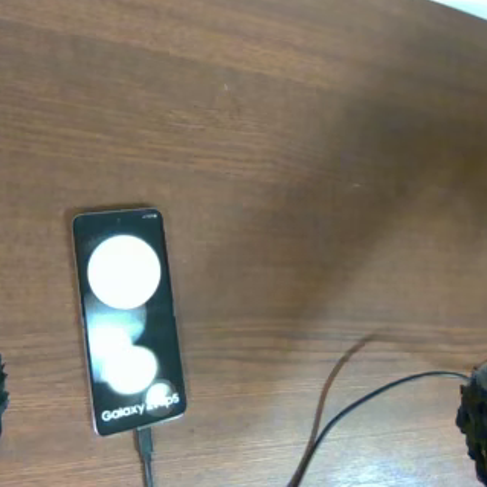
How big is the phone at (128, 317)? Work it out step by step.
True size: about 16.6 cm
Edge pixels: (116, 211), (141, 426)
Size in the image = sqrt((141 - 116)^2 + (426 - 211)^2) = 216 px
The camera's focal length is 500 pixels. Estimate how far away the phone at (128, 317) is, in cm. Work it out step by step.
Distance = focal length * true size / size in the image = 500 * 16.6 / 216 = 38.4 cm
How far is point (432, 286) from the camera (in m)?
0.532
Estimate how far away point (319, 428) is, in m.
0.446
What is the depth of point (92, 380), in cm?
36.6
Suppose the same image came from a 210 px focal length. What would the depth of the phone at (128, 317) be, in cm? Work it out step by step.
Distance = focal length * true size / size in the image = 210 * 16.6 / 216 = 16.1 cm
